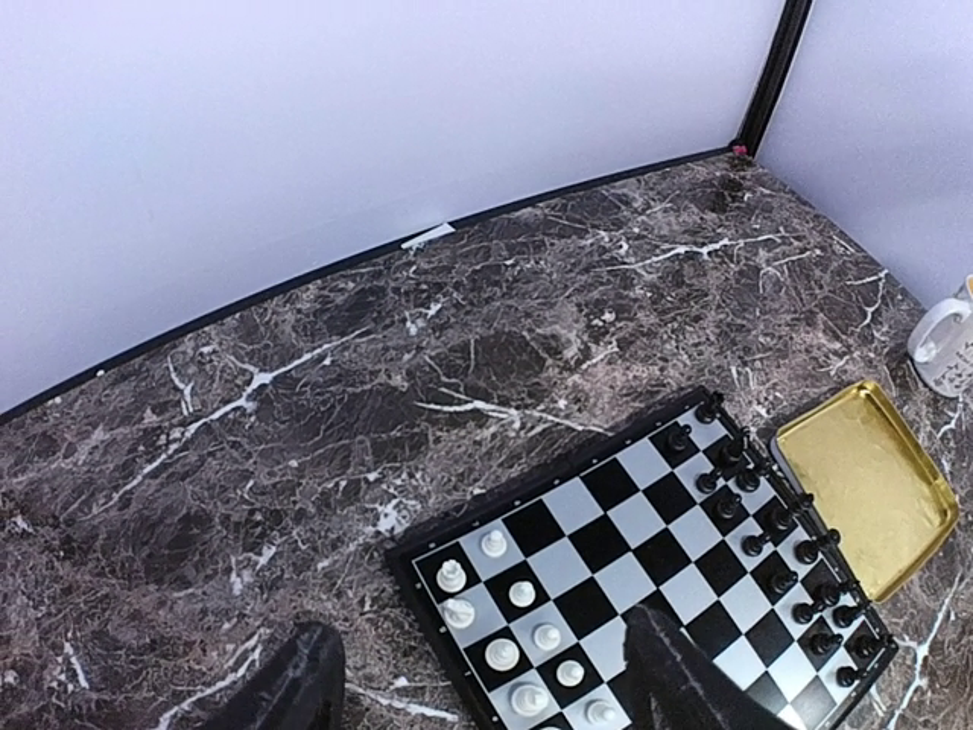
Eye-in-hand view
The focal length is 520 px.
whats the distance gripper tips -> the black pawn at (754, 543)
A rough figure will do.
roughly 12 inches
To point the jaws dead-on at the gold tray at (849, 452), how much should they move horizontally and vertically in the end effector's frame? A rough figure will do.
You'd move 13 inches right and 5 inches down.
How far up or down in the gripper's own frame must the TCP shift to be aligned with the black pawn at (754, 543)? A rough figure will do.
It's 6 inches down in the gripper's frame.
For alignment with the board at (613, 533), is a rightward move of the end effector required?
yep
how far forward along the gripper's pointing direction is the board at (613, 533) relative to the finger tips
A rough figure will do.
Estimated 8 inches.
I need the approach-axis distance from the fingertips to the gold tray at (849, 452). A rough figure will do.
Close to 10 inches.
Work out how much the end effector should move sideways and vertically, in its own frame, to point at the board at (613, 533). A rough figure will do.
You'd move 4 inches right and 6 inches down.
